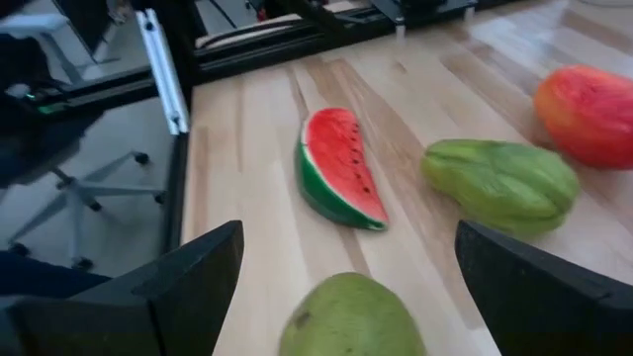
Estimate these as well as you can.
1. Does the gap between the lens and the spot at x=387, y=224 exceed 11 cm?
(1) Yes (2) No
1
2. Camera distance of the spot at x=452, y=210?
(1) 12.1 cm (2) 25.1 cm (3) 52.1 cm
2
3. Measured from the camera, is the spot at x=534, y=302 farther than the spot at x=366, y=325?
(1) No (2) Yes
1
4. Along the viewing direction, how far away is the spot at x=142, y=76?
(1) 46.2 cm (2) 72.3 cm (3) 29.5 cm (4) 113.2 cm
1
